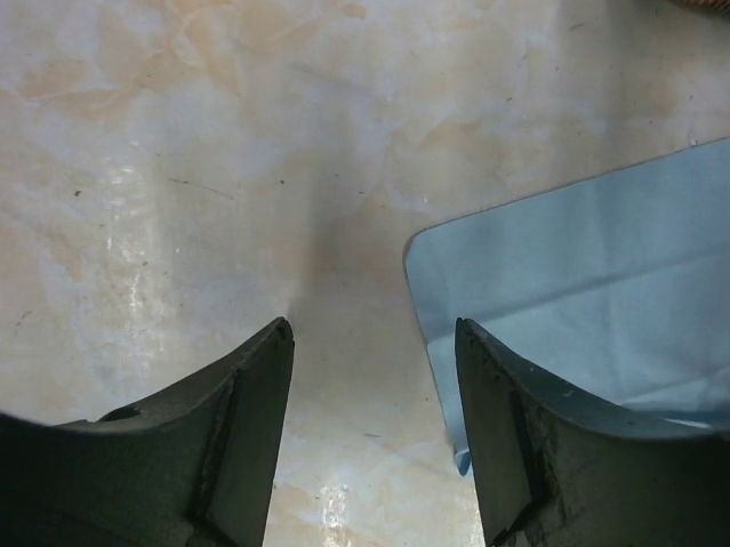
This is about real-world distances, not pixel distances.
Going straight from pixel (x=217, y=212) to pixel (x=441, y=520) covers 0.147 metres.
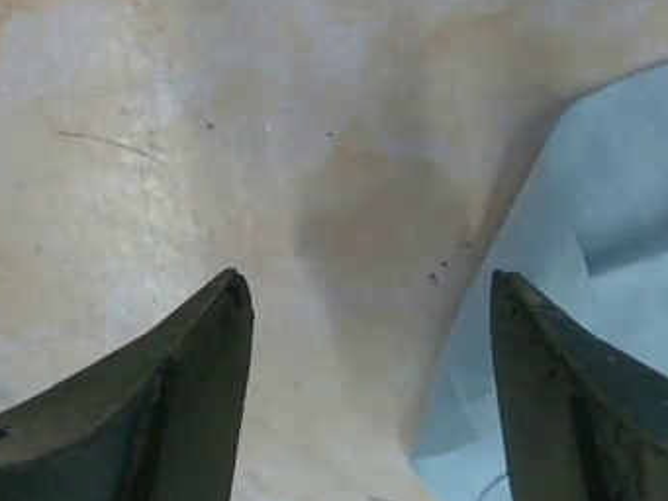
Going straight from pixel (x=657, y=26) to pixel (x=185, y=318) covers 0.103 metres.
